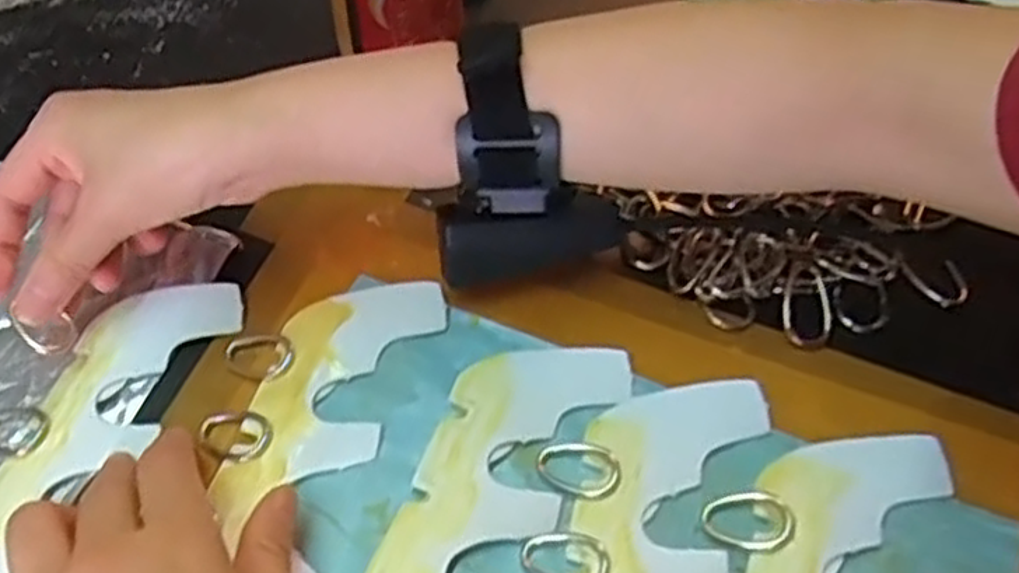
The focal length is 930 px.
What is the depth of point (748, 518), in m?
0.31
